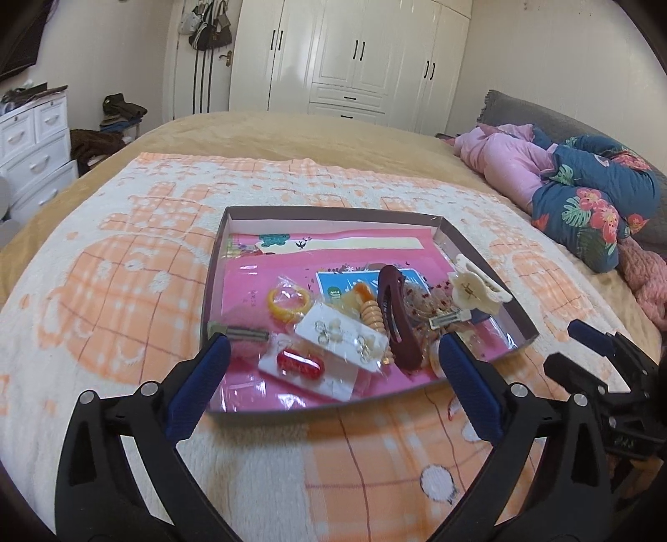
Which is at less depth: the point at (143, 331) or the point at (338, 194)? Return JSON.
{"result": "point at (143, 331)"}
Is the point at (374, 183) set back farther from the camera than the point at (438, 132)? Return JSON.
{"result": false}
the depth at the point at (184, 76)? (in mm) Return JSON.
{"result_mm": 2006}
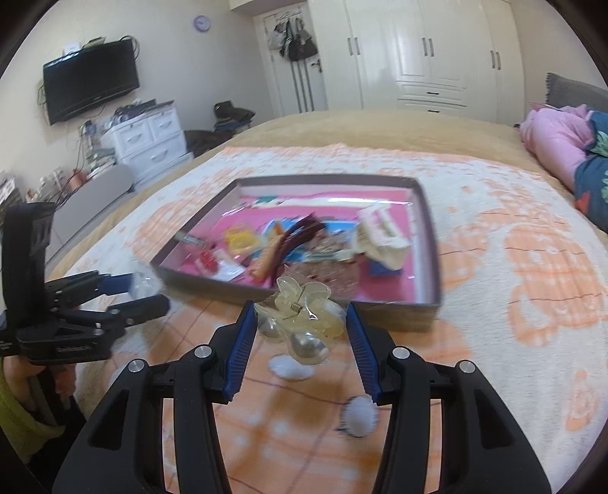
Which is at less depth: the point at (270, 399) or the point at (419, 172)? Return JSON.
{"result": "point at (270, 399)"}
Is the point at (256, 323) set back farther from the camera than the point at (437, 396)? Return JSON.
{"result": true}
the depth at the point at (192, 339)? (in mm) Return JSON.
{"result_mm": 189}
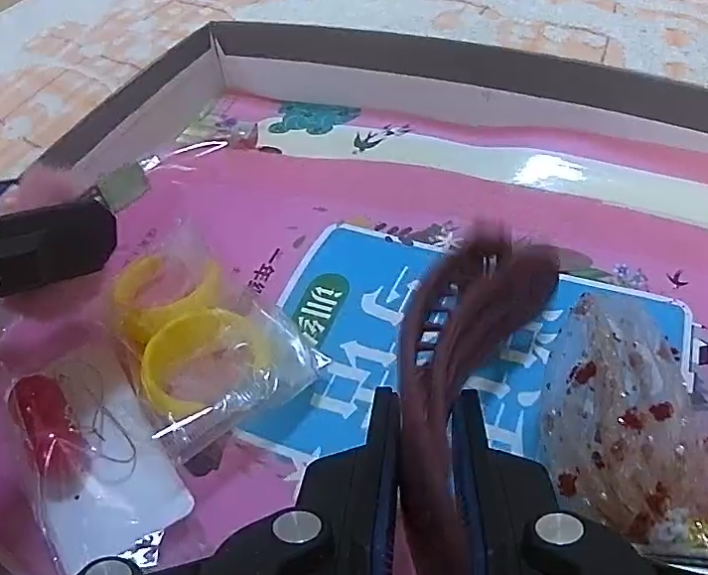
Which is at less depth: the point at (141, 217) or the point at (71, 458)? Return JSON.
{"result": "point at (71, 458)"}
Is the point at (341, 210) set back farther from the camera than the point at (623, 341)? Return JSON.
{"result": true}
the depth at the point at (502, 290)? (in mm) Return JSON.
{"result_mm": 146}
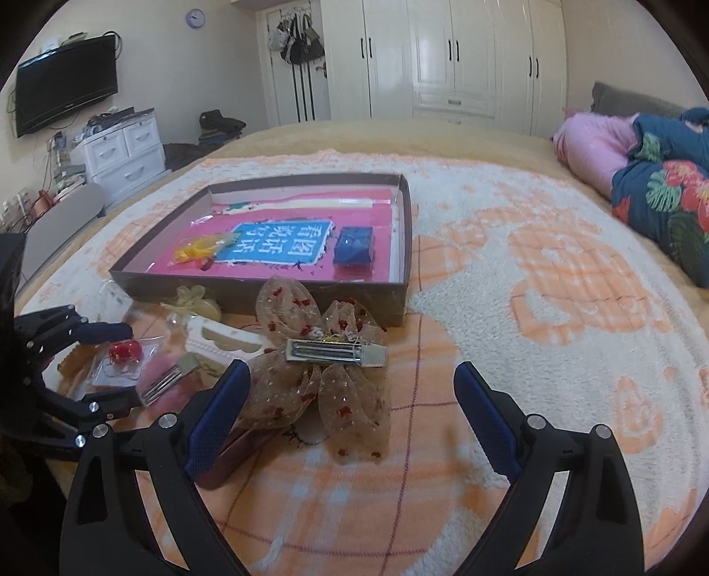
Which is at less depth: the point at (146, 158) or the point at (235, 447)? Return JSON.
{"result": "point at (235, 447)"}
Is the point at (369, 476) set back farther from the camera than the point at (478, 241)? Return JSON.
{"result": false}
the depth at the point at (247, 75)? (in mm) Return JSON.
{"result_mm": 2189}
